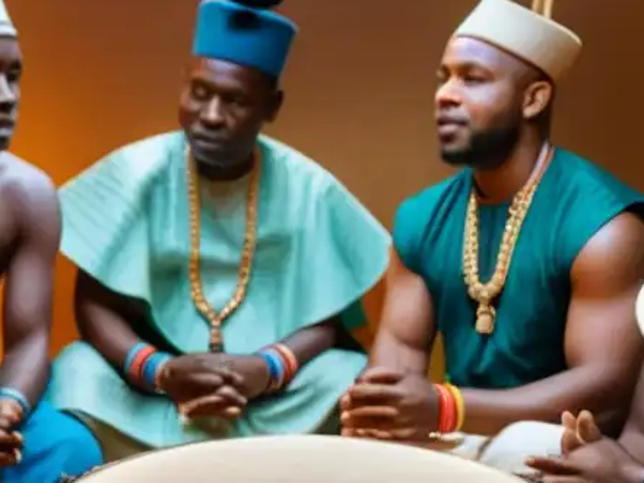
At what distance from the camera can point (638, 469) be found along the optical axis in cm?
235

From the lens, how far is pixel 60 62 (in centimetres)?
437

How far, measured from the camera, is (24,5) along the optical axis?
4310 millimetres

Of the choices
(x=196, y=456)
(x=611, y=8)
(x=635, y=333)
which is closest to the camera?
(x=196, y=456)

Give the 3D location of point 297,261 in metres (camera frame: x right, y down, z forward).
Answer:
(-0.08, 0.06, 3.79)

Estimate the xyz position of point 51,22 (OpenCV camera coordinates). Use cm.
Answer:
(-99, -80, 434)

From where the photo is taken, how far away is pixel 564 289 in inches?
132

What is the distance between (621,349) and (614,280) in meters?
0.18

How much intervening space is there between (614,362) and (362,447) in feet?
4.39

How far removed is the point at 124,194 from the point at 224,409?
77 centimetres

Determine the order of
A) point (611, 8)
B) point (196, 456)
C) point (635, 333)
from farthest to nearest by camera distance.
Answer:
point (611, 8), point (635, 333), point (196, 456)

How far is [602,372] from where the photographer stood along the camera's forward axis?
321 centimetres

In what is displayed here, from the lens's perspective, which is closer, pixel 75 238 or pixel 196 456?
pixel 196 456

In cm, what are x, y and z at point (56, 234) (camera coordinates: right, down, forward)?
(-79, -2, 354)

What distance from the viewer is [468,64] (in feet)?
11.1

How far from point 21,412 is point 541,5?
1841 millimetres

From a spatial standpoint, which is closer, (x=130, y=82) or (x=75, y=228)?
(x=75, y=228)

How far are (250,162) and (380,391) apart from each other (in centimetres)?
111

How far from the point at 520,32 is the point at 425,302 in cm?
81

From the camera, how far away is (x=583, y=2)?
14.0 ft

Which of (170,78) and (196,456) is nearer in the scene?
(196,456)

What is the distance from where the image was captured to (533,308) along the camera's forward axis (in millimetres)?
3331

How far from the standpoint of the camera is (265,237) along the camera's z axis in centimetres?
378
